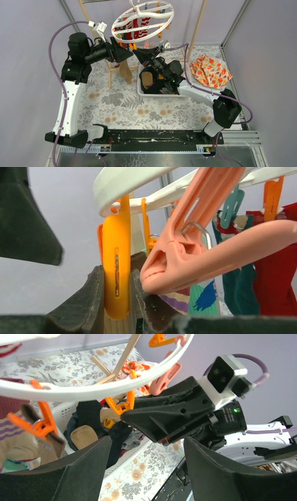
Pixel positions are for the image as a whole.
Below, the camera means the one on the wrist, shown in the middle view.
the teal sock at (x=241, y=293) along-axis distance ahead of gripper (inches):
3.2
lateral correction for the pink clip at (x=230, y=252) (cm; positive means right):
3.1
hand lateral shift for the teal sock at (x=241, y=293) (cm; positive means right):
16.7
